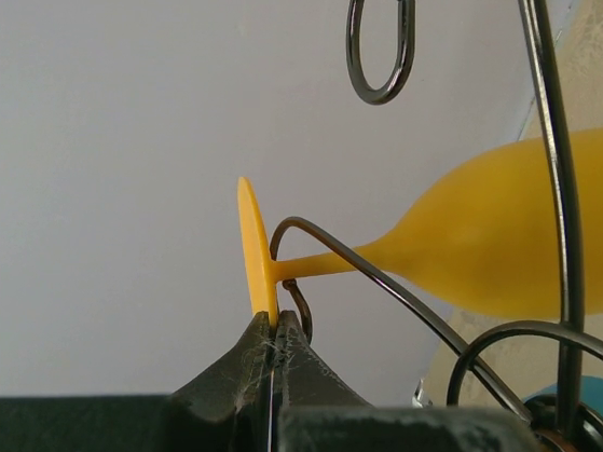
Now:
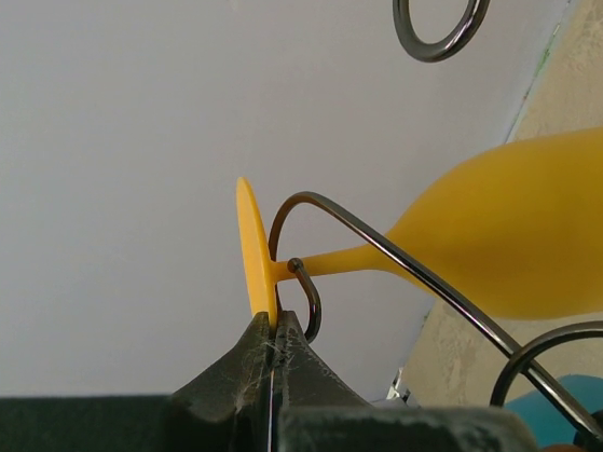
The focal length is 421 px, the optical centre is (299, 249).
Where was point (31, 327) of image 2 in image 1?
[60, 338]
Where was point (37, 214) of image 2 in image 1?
[64, 229]
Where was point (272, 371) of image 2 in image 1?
on the gripper
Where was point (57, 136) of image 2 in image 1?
[82, 156]
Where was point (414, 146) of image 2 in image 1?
[423, 154]
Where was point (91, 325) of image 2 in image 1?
[115, 335]
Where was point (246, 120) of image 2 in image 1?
[257, 135]
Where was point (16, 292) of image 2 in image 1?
[46, 304]
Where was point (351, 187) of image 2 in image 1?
[362, 196]
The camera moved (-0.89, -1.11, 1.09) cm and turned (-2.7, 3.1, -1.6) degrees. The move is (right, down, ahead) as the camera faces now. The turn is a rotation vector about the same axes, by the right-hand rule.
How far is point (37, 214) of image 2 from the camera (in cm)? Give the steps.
Match in image 1: (64, 229)
Lens distortion: small
Without the rotation = (64, 229) rotated by (2.7, -3.1, 1.6) degrees = (33, 201)
Parallax in y = 201 - 214 = -13 px
Pixels from centre = 201 - 249 = -48 px
Depth = (focal length * move down - pixels from centre * move ahead) / parallax = (421 * (-1.11) - (-48) * 1.09) / (-13) = (-467.31 - (-52.32)) / (-13) = -414.99 / (-13) = 31.9 cm
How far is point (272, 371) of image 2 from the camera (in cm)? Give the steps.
Match in image 1: it moves with the camera, so can't triangulate
Estimated depth ~ 9.2 cm
